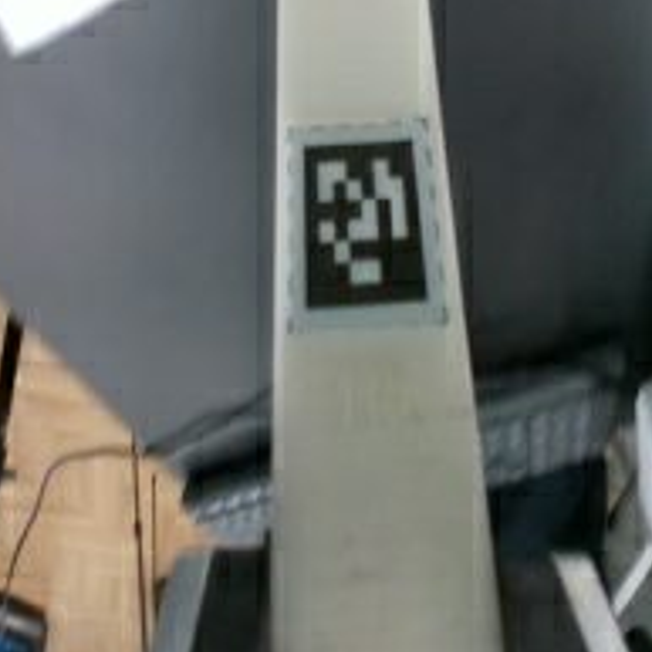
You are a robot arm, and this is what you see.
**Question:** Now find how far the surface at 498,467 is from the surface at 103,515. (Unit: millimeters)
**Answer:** approx. 2691 millimeters

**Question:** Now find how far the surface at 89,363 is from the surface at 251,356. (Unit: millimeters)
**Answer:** approx. 131 millimeters

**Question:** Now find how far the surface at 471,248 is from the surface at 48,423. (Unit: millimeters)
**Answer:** approx. 2328 millimeters

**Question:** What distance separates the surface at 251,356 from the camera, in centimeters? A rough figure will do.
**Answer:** approx. 45 centimeters

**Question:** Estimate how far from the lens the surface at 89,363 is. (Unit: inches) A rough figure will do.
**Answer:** approx. 18 inches

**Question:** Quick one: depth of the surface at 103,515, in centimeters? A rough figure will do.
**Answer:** approx. 285 centimeters

